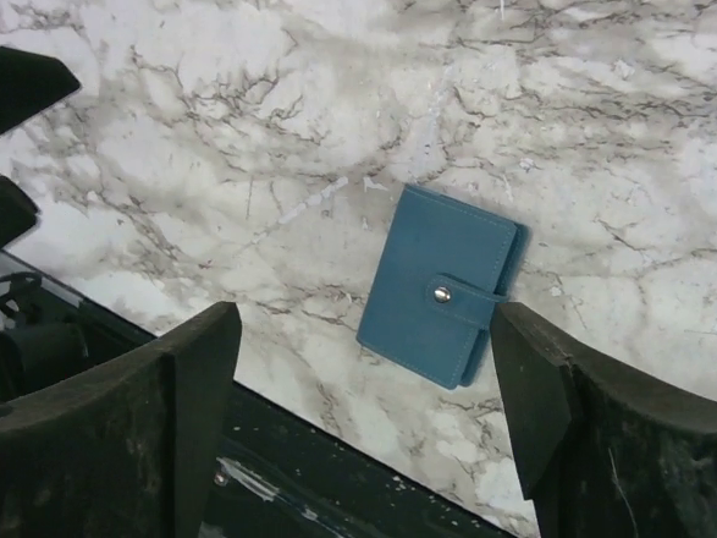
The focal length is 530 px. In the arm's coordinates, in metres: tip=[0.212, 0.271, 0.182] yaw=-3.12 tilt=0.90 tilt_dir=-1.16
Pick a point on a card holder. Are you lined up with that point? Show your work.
Card holder: at (453, 250)
Going straight down, the gripper lands at: (498, 263)
Error right in the picture ≈ -0.027 m
Error up in the picture ≈ 0.007 m
Picture right, in the arm's axes = (cos(yaw), sin(yaw)) = (cos(-3.12), sin(-3.12)) = (-1.000, -0.022)
Picture up, in the arm's axes = (-sin(yaw), cos(yaw)) = (0.022, -1.000)
Move = error right × picture right + error up × picture up = -0.027 × (-1.000, -0.022) + 0.007 × (0.022, -1.000) = (0.027, -0.006) m
Target = tip + move = (0.212, 0.271) + (0.027, -0.006) = (0.239, 0.265) m
Distance to move = √(0.027² + (-0.006)²) = 0.028 m
Lined up (within 0.02 m)? 0.028 ≥ 0.02, so no
